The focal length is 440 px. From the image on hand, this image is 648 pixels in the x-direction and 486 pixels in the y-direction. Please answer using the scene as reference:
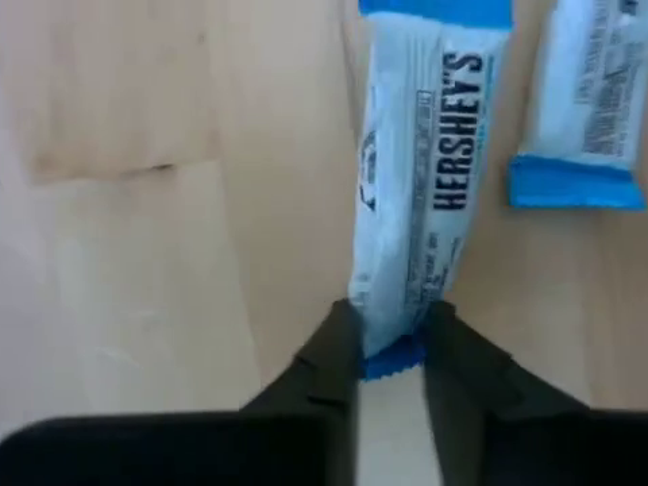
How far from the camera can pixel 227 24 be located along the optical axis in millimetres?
92

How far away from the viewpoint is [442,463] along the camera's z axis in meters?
0.08

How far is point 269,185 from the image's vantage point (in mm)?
97

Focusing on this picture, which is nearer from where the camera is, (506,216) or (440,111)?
(440,111)

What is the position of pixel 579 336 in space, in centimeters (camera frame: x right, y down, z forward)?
(6.5, 2.4, 10.6)

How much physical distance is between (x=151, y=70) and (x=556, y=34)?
0.281ft

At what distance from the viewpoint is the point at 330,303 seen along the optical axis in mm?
101

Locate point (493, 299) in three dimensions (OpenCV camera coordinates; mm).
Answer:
(41, 14, 103)

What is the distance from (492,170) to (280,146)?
0.159ft

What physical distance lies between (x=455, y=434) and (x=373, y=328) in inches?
1.09

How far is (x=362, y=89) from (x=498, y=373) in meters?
0.06

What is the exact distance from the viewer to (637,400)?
0.11m

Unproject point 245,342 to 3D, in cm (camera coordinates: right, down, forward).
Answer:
(-1.8, 2.3, 10.1)

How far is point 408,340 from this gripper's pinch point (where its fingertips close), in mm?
12

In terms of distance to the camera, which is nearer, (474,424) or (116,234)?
(474,424)

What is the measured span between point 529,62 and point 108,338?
0.370 ft

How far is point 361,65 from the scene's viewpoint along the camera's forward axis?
0.09 meters

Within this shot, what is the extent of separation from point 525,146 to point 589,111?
0.047ft

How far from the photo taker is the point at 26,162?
93 mm

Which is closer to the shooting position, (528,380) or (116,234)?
(528,380)

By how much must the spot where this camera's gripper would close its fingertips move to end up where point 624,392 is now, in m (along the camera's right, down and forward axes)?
(0.062, 0.019, 0.001)

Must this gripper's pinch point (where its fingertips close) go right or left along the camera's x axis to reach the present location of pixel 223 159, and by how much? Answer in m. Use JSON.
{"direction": "left", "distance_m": 0.038}

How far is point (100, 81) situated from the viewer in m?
0.09

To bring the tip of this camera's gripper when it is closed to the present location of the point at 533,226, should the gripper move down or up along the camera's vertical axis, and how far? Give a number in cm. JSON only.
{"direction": "up", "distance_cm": 2.4}

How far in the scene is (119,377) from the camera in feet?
0.33
